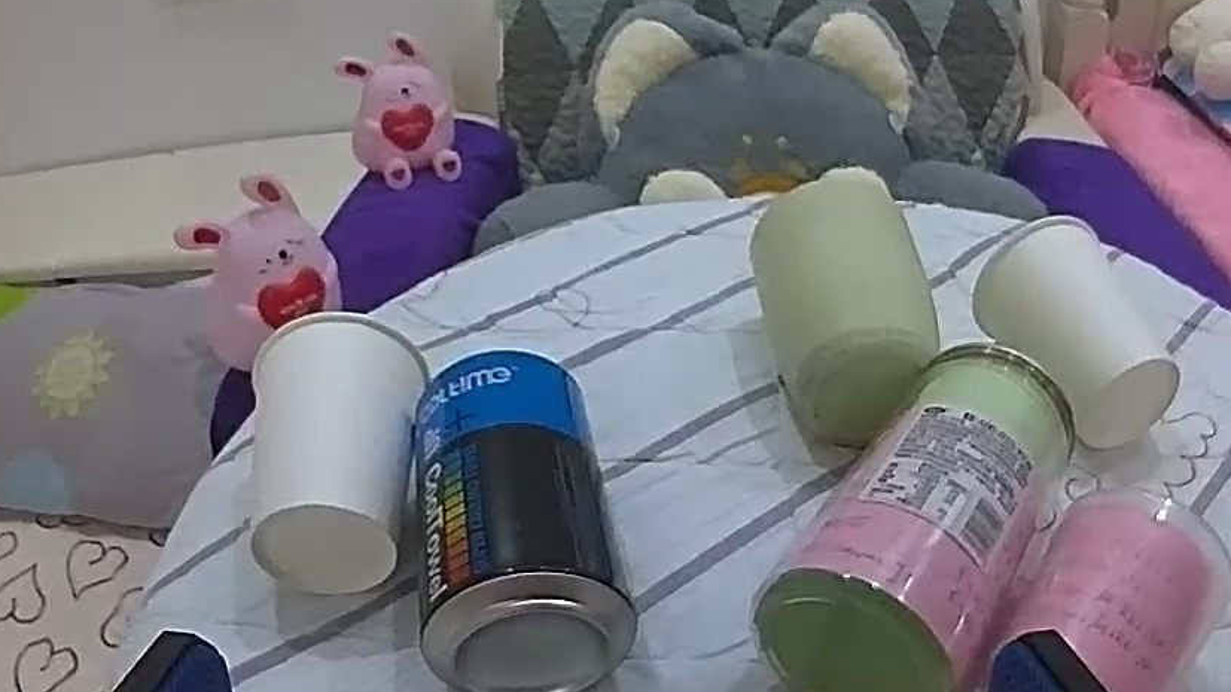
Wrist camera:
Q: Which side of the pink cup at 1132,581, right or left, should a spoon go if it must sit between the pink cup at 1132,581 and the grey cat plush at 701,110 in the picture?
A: Left
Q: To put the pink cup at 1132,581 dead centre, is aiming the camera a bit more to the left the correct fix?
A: No
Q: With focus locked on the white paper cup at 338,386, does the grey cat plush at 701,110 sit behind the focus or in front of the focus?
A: Behind the focus
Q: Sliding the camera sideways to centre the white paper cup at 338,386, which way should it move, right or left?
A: Left
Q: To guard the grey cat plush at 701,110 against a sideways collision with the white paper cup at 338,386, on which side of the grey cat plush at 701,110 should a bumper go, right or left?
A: Left
